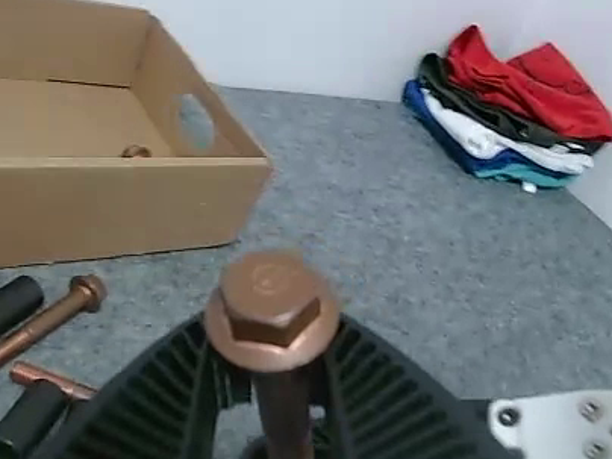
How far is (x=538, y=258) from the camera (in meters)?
0.604

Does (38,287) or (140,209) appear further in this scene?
(140,209)

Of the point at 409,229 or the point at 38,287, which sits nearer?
the point at 38,287

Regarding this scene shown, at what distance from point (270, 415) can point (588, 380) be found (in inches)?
16.83

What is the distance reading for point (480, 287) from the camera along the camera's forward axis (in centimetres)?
52.8

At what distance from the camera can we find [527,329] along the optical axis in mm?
510

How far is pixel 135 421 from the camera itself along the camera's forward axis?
9.6cm

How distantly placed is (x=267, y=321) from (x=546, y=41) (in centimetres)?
75.3

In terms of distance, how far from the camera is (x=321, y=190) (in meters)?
0.542

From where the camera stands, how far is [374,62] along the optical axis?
2.298 ft

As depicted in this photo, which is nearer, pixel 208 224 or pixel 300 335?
pixel 300 335

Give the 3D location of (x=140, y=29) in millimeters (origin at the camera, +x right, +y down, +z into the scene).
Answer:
(-124, -149, 506)

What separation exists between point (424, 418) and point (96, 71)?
477 millimetres

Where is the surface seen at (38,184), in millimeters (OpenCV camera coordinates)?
(-126, -22, 325)

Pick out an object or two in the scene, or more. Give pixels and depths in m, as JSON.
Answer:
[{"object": "copper bolt", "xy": [270, 308], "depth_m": 0.104}]

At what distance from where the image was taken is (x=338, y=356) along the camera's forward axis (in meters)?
0.106

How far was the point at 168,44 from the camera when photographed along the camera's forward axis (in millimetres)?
493
